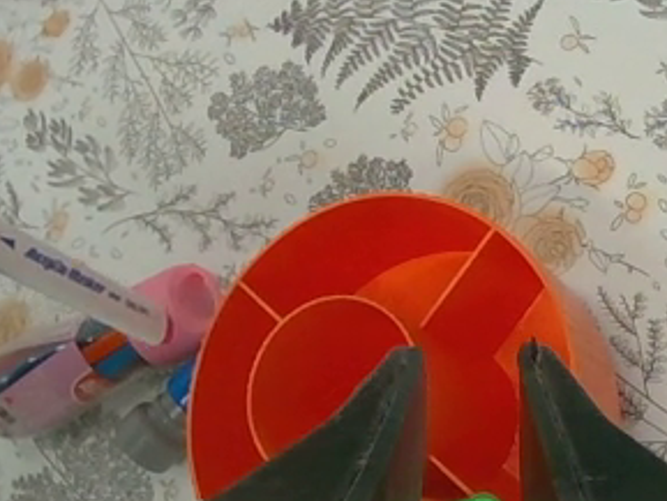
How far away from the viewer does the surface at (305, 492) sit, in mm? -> 88 mm.
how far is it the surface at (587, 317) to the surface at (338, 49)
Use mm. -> 214 mm.
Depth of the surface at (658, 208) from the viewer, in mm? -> 373 mm.
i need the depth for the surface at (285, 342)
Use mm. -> 314 mm.
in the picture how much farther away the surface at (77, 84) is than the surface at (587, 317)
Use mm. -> 230 mm.
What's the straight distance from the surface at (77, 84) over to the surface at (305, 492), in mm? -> 523 mm.
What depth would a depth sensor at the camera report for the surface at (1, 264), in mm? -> 243 mm.
